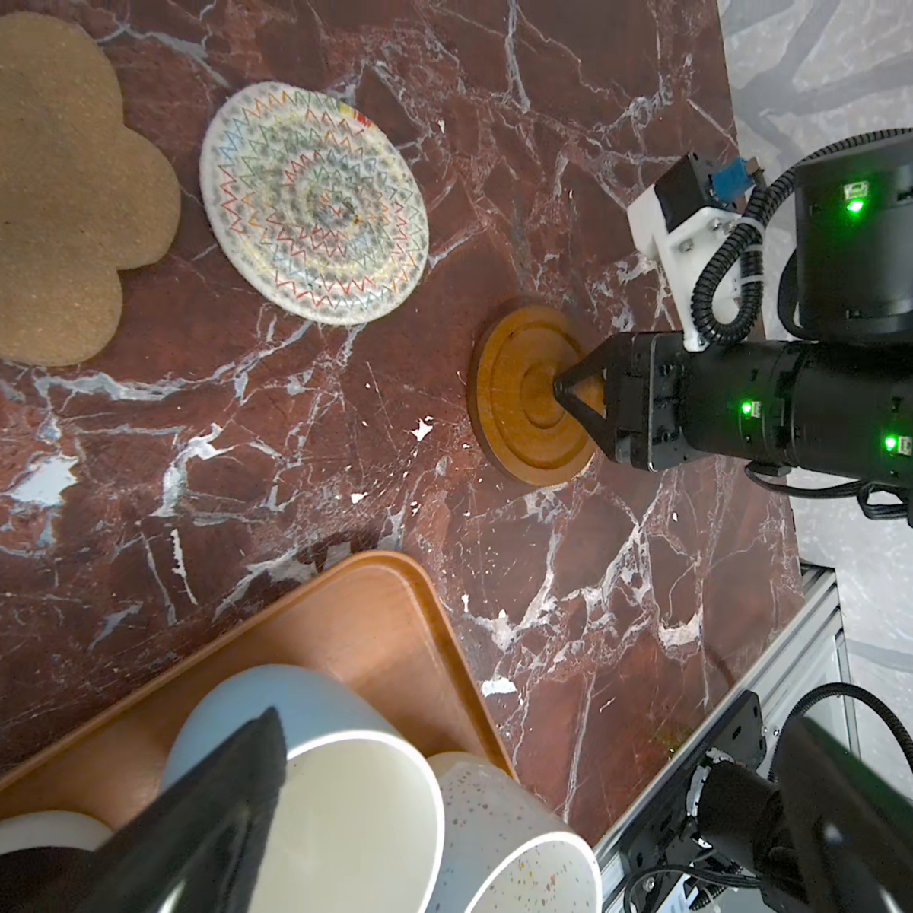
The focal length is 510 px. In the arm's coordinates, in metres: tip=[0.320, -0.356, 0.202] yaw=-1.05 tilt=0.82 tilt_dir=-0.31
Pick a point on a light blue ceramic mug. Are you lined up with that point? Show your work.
Light blue ceramic mug: pixel (357, 835)
Spot straight below the gripper: (270, 587)
Gap right in the picture ≈ 0.017 m
Gap up in the picture ≈ -0.081 m
Picture right, in the arm's axes = (cos(yaw), sin(yaw)) = (cos(-1.05), sin(-1.05)) = (0.498, -0.867)
Picture up, in the arm's axes = (-sin(yaw), cos(yaw)) = (0.867, 0.498)
Move = gap right × picture right + gap up × picture up = 0.017 × (0.498, -0.867) + (-0.081) × (0.867, 0.498) = (-0.062, -0.055) m
Goal = tip + move = (0.320, -0.356) + (-0.062, -0.055) = (0.258, -0.411) m
Distance to move = √((-0.062)² + (-0.055)²) = 0.083 m
Lined up (within 0.02 m)? 0.083 ≥ 0.02, so no
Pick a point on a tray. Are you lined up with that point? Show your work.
Tray: pixel (361, 625)
Spot straight below the gripper: (270, 587)
Gap right in the picture ≈ 0.042 m
Gap up in the picture ≈ -0.023 m
Picture right, in the arm's axes = (cos(yaw), sin(yaw)) = (cos(-1.05), sin(-1.05)) = (0.498, -0.867)
Picture up, in the arm's axes = (-sin(yaw), cos(yaw)) = (0.867, 0.498)
Move = gap right × picture right + gap up × picture up = 0.042 × (0.498, -0.867) + (-0.023) × (0.867, 0.498) = (0.001, -0.048) m
Goal = tip + move = (0.320, -0.356) + (0.001, -0.048) = (0.321, -0.404) m
Distance to move = √(0.001² + (-0.048)²) = 0.048 m
Lined up (within 0.02 m)? 0.048 ≥ 0.02, so no
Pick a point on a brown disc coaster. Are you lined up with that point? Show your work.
Brown disc coaster: pixel (534, 439)
Spot straight below the gripper: (270, 587)
Gap right in the picture ≈ 0.151 m
Gap up in the picture ≈ 0.072 m
Picture right, in the arm's axes = (cos(yaw), sin(yaw)) = (cos(-1.05), sin(-1.05)) = (0.498, -0.867)
Picture up, in the arm's axes = (-sin(yaw), cos(yaw)) = (0.867, 0.498)
Move = gap right × picture right + gap up × picture up = 0.151 × (0.498, -0.867) + 0.072 × (0.867, 0.498) = (0.138, -0.095) m
Goal = tip + move = (0.320, -0.356) + (0.138, -0.095) = (0.458, -0.451) m
Distance to move = √(0.138² + (-0.095)²) = 0.168 m
Lined up (within 0.02 m)? 0.168 ≥ 0.02, so no
